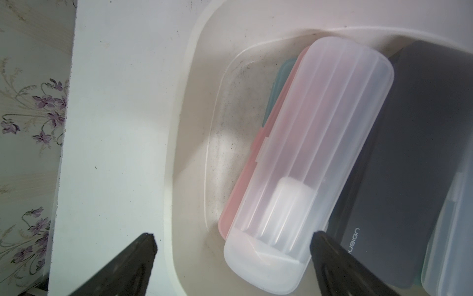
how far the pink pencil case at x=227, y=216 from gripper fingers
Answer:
0.073 m
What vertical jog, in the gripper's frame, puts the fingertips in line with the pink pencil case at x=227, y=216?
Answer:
down by 0.046 m
